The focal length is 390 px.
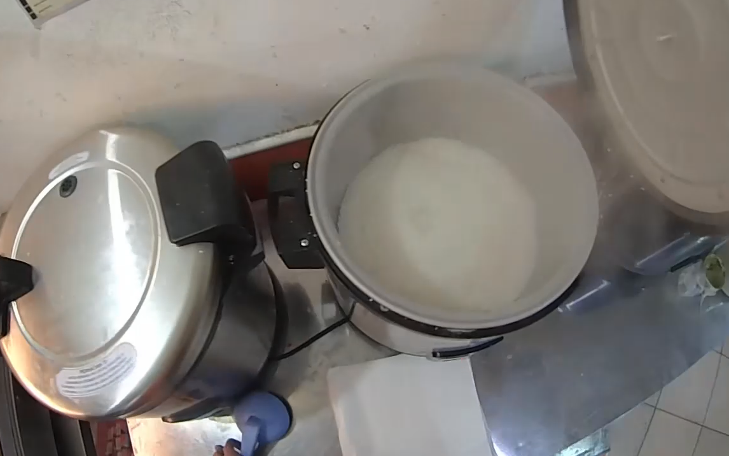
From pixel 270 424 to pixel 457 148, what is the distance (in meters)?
0.554

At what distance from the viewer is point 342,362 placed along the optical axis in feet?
2.171

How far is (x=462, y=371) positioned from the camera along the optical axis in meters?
0.639

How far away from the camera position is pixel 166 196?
0.379 meters

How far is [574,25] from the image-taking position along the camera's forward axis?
0.407 meters

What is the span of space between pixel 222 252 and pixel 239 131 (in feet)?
0.928

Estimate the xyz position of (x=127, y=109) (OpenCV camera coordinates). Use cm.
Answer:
(-34.0, -16.3, 46.7)

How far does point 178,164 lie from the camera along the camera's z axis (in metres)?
0.388

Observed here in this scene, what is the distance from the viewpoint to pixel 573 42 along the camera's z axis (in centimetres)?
42.5

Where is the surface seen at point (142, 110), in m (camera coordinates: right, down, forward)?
(-0.326, -0.166, 0.487)

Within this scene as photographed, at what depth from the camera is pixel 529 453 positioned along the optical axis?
1.895ft

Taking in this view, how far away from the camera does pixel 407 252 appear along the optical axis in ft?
1.788

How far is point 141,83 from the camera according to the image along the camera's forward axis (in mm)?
435

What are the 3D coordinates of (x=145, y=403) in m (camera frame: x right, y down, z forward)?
(-0.234, 0.191, 0.342)
